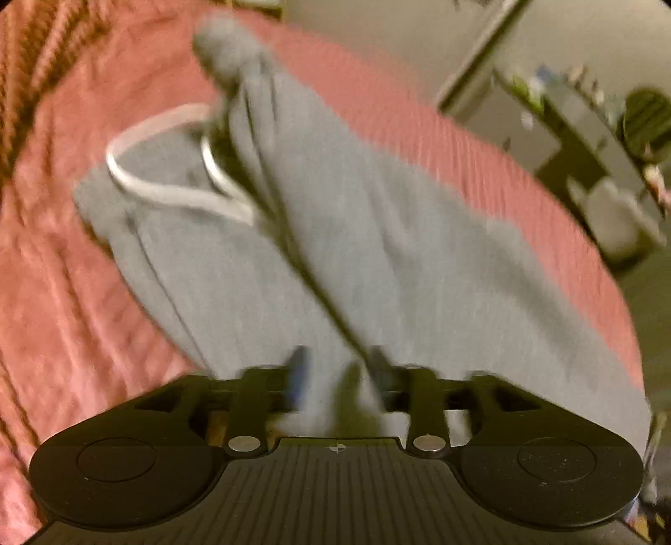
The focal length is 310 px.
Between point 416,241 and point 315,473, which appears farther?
point 416,241

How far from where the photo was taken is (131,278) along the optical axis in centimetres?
15.6

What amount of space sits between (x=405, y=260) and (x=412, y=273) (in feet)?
0.037

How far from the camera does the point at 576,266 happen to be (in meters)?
0.427

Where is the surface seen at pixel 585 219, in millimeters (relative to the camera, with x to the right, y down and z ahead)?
(1122, -283, 1122)

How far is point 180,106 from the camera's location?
0.792 ft

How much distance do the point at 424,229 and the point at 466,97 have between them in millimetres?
1344

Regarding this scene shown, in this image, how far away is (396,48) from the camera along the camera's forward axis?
1385mm

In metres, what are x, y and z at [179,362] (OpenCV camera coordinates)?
(-0.088, 0.045, 0.154)

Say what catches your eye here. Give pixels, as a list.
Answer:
- white drawstring (165, 195)

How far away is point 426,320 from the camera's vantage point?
0.217 meters

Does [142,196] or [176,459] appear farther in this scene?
[142,196]

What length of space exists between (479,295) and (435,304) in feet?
0.162

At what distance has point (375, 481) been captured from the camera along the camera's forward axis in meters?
0.052

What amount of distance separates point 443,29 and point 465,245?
1637 mm

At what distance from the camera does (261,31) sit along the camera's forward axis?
360mm

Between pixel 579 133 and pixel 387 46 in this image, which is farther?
pixel 387 46

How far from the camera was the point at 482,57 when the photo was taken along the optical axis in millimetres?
1070
